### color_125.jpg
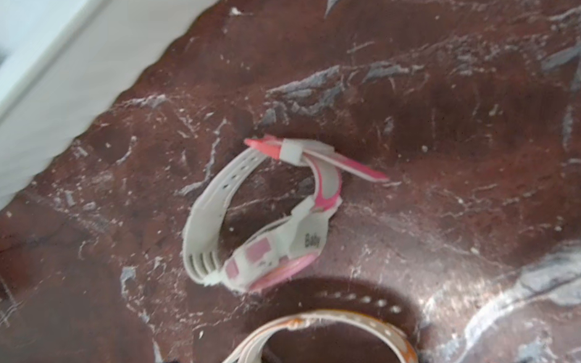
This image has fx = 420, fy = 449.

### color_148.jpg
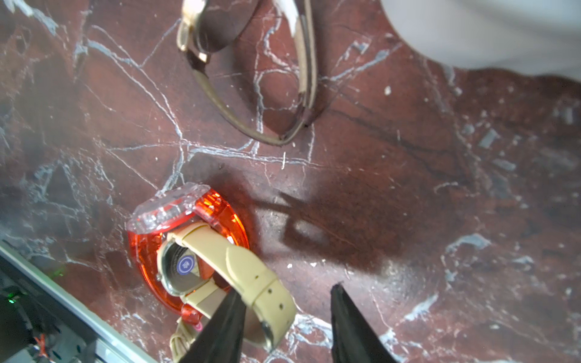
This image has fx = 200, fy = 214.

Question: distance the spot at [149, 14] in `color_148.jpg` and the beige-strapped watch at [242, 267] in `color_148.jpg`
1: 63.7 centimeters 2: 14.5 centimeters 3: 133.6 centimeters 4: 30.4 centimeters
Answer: 2

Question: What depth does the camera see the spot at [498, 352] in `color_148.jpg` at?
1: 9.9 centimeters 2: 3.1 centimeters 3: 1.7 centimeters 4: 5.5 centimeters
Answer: 1

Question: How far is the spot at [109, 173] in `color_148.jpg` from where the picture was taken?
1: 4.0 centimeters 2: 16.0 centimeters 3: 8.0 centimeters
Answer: 2

